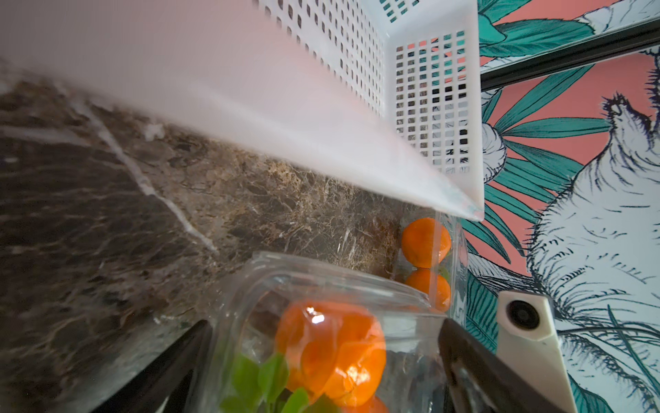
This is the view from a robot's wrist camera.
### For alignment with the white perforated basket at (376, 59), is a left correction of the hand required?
no

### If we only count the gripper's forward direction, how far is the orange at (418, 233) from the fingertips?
~19.6 cm

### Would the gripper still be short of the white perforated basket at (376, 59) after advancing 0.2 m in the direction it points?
yes

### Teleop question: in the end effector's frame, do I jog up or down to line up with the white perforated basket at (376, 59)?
up

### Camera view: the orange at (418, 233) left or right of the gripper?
right

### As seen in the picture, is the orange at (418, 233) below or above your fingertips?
above

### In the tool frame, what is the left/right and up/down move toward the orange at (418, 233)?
12.7 cm right, then 8.9 cm down

